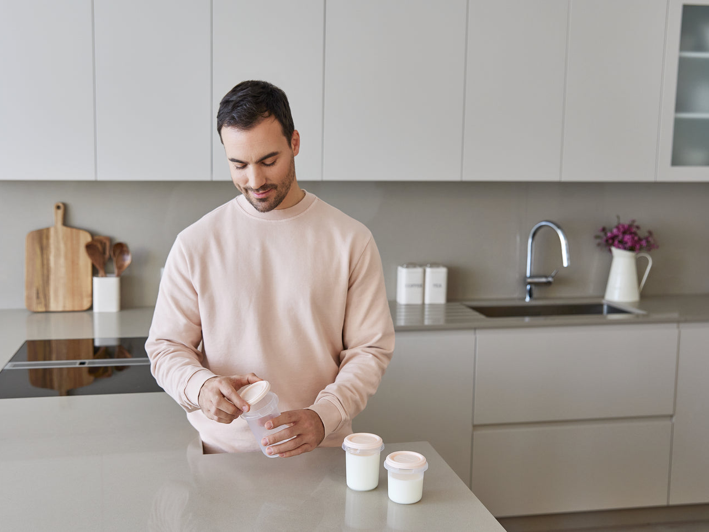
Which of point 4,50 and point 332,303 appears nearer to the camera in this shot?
point 332,303

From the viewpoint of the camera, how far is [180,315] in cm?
155

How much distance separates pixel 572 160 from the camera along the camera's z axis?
117 inches

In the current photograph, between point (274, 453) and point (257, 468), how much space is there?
0.10m

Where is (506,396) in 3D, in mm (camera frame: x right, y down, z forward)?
(592, 512, 2790)

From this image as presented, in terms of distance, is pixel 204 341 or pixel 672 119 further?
pixel 672 119

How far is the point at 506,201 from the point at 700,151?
2.80 feet

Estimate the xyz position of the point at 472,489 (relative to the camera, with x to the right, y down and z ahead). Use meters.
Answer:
(0.47, 0.88, 2.81)

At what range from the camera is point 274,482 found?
51.2 inches

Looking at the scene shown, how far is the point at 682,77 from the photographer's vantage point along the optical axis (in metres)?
3.05

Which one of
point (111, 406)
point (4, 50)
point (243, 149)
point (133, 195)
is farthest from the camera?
point (133, 195)

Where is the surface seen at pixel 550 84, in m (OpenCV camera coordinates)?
(0.79, -0.73, 2.89)

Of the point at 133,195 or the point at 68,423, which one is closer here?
the point at 68,423

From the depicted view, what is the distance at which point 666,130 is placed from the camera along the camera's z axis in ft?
9.87

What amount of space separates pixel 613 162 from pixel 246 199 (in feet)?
6.45

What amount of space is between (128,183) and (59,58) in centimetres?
60

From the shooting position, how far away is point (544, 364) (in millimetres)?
2802

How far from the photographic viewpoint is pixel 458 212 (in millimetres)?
3278

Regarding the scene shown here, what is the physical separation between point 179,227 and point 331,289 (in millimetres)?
1673

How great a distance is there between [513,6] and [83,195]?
6.35 ft

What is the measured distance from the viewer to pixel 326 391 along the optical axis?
148cm

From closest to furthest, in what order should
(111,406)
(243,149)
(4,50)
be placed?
(243,149), (111,406), (4,50)

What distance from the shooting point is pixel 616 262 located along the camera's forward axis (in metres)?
3.23
